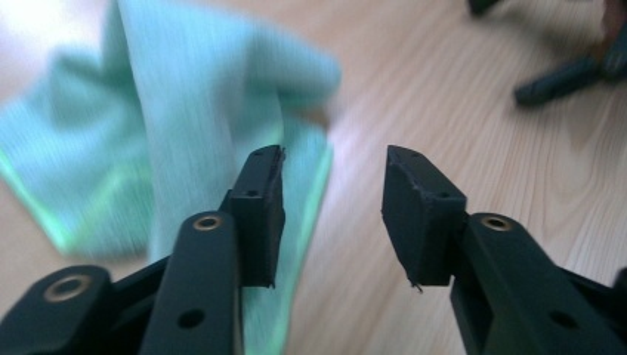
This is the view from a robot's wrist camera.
the point at (599,133) depth from viewpoint (centimeters) = 21.7
camera depth of the point at (445,153) (centimeters) = 20.0
the point at (599,133) / the point at (487,185) distance (centimeters) = 10.1
d_depth(the point at (479,163), the point at (36,222)) (centimeters) = 3.5
greater camera distance (the point at (564,184), the point at (493,18)) = point at (493,18)
lens-to-point at (487,185) distance (centimeters) = 19.1
